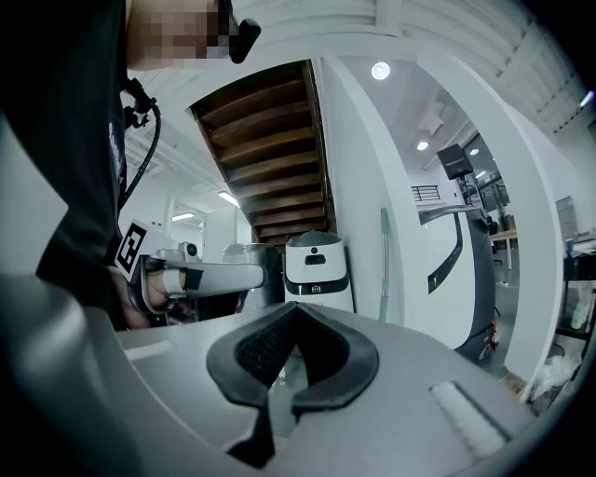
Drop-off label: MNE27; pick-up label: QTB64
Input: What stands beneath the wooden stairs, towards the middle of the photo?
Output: A white and black robot-like machine stands beneath the stairs.
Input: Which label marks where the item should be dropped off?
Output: MNE27
Input: need distance the spot at (385, 265) to the surface at (256, 120)
Output: About 163 cm.
Input: Compared with the surface at (425, 172), is the spot at (385, 265) farther from the camera?
Output: Nope.
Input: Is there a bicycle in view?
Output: No, there isn't.
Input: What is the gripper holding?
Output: Nothing that can be seen.
